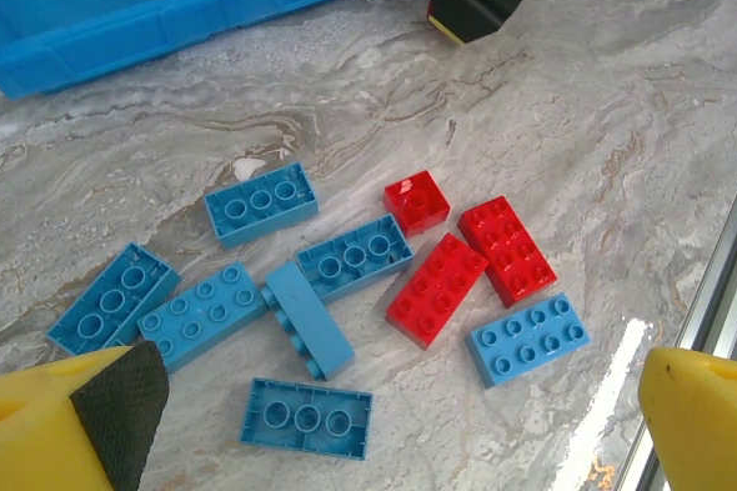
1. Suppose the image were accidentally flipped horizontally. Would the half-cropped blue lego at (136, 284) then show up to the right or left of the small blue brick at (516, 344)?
right
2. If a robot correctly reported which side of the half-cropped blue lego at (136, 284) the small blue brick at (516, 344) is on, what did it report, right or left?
right
